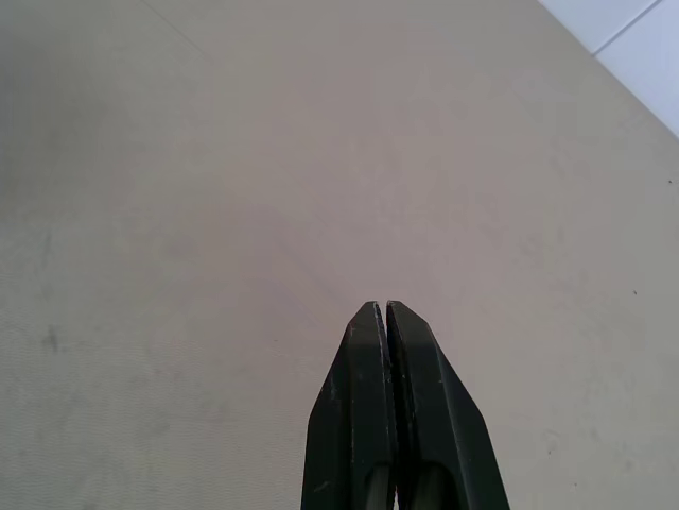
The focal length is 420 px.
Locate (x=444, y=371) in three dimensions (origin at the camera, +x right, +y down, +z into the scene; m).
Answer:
(0.019, 0.021, 0.074)

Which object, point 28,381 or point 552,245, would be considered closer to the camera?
point 28,381

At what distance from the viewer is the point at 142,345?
0.157 metres

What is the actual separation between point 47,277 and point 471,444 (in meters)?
0.156

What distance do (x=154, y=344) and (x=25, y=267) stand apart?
0.177 ft

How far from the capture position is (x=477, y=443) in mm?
65

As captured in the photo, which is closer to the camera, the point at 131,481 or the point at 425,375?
the point at 425,375

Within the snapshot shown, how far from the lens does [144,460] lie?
5.68 inches

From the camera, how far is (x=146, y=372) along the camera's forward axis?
0.504 ft

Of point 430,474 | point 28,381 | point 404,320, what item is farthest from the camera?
point 28,381

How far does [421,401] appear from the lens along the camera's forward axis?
67 millimetres

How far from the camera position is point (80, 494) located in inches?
5.31

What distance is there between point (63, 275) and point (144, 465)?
75 mm

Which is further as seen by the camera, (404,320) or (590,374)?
(590,374)

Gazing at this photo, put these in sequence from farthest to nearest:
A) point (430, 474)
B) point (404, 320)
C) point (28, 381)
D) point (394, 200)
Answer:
point (394, 200) > point (28, 381) > point (404, 320) > point (430, 474)

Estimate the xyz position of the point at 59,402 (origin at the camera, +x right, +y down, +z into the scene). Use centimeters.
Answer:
(-9.3, 5.1, 14.1)

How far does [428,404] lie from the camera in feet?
0.220

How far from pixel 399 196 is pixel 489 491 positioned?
0.641 ft

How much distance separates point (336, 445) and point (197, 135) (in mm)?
178

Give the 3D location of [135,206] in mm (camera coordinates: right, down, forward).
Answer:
(-84, -20, 177)

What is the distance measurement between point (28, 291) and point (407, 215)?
0.588ft

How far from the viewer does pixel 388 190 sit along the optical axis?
240mm

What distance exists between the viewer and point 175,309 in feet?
0.541
